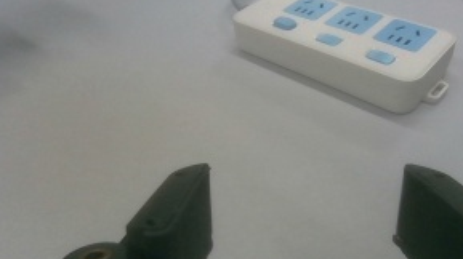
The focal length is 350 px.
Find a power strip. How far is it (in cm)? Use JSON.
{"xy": [345, 48], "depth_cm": 24.4}
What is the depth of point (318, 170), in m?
0.213
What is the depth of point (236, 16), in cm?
29.0
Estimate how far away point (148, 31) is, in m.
0.349
